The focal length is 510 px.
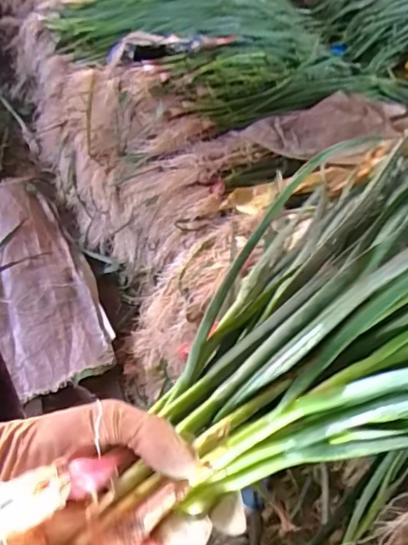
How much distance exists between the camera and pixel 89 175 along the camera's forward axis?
96.9 cm

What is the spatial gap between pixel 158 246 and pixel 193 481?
588 millimetres

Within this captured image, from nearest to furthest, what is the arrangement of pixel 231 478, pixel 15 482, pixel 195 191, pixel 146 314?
pixel 15 482 → pixel 231 478 → pixel 146 314 → pixel 195 191

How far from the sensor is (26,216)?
3.363 feet

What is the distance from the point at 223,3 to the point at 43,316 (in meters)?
0.742

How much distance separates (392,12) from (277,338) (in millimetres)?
1154

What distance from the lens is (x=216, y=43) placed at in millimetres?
990

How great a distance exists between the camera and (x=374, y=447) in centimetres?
28.7

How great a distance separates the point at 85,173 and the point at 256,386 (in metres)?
0.781

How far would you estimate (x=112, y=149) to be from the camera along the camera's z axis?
35.82 inches

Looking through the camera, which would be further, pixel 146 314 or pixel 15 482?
pixel 146 314

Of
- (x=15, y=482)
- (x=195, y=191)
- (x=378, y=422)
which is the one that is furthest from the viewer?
(x=195, y=191)

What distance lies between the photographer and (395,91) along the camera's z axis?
1.055 meters

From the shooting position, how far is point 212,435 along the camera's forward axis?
266mm

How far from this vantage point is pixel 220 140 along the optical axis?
2.833 ft

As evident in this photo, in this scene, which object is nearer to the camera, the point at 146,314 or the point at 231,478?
the point at 231,478

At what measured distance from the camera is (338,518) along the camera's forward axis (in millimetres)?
409

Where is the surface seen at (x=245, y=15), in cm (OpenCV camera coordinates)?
(8.6, -54.5, 109.3)

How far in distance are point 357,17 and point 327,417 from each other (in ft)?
3.849

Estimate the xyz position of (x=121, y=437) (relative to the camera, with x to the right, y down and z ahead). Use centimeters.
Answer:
(-4.2, 8.3, 25.9)

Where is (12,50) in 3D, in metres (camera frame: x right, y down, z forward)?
(-0.489, -0.565, 1.289)

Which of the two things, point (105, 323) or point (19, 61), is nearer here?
point (105, 323)

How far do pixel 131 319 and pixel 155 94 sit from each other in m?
0.382
